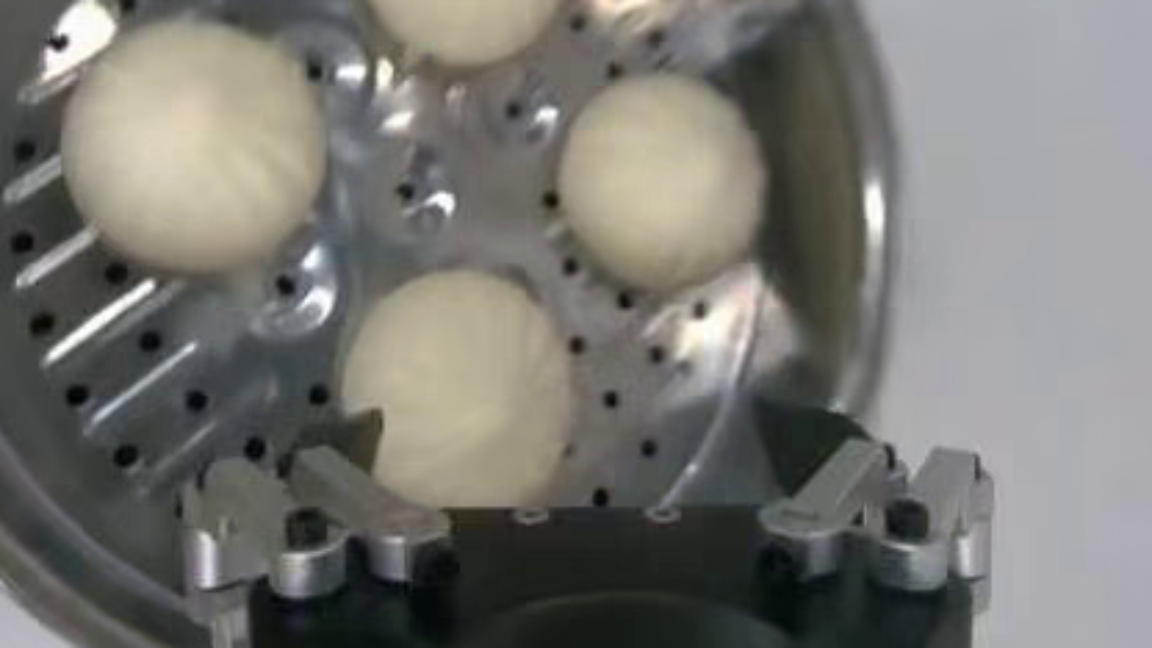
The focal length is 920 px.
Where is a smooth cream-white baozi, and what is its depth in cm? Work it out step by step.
Pixel: (189, 145)
Endpoints: (62, 146), (325, 146)
Size in pixels = 325 - 62 = 263 px
Real size ≈ 7.4 cm
Depth = focal length × real size / size in pixels = 920 × 7.4 / 263 = 25.9 cm
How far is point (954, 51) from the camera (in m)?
0.523
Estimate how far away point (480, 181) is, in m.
0.323
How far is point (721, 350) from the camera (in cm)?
33.6
